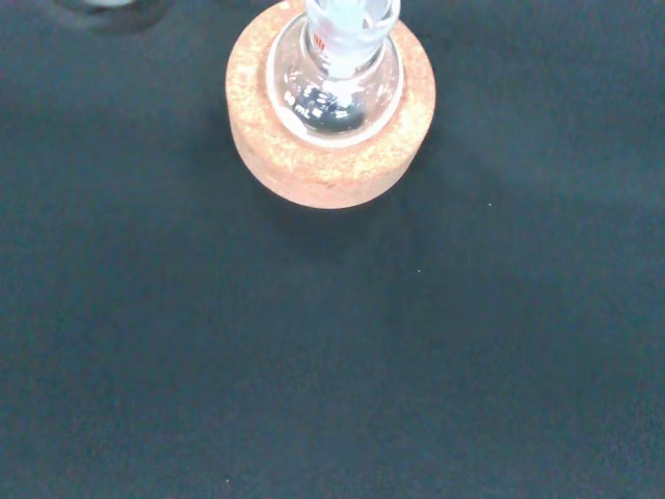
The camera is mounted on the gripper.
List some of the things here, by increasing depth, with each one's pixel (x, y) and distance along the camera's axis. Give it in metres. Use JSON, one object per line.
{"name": "clear glass flask", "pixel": [335, 76], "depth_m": 0.215}
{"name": "cork ring stand", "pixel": [298, 172], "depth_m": 0.228}

